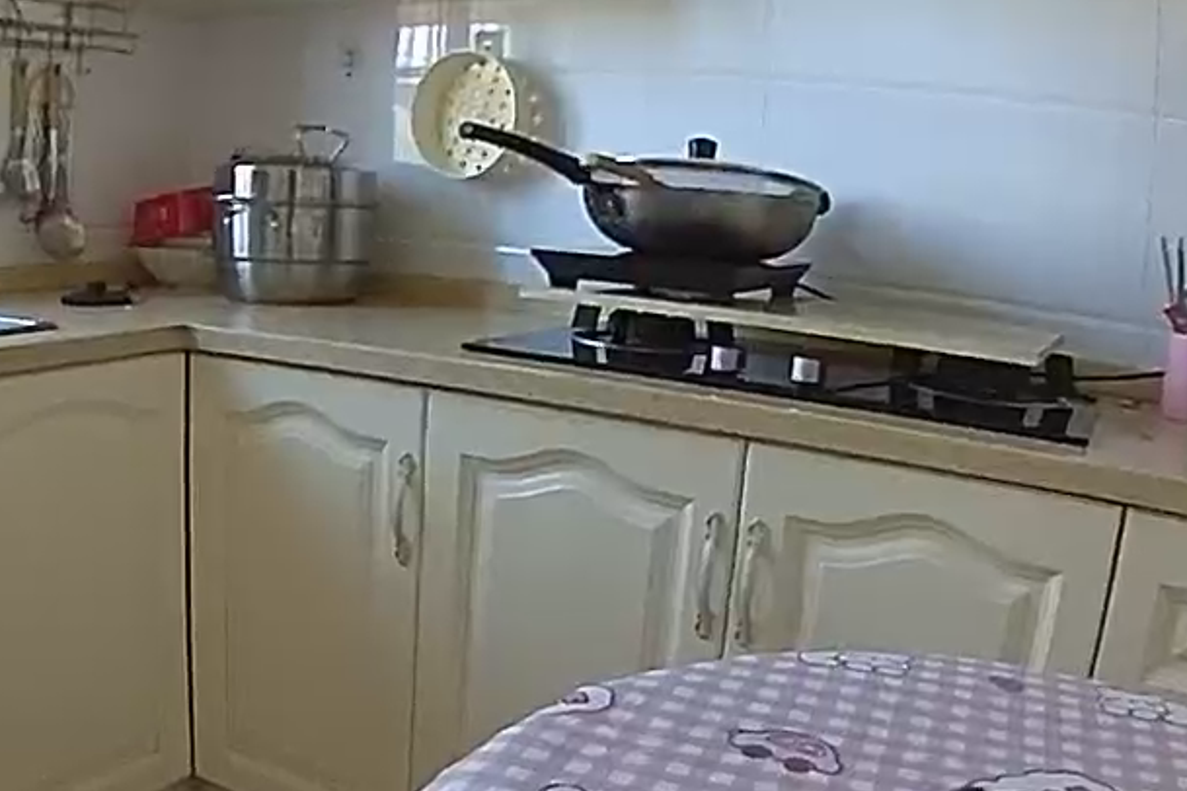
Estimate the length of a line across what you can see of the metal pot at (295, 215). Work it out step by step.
Physical span ~ 26.3 cm
Edge pixels: (217, 214), (375, 214)
Span in the image = 375 - 217 = 158 px
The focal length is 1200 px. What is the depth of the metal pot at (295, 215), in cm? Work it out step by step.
Depth = focal length * physical span / span in the image = 1200 * 26.3 / 158 = 199.7 cm
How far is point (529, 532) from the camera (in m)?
1.406
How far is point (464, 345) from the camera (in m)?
1.512
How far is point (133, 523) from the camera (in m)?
1.619
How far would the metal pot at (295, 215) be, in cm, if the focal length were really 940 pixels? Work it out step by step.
Depth = focal length * physical span / span in the image = 940 * 26.3 / 158 = 156.5 cm
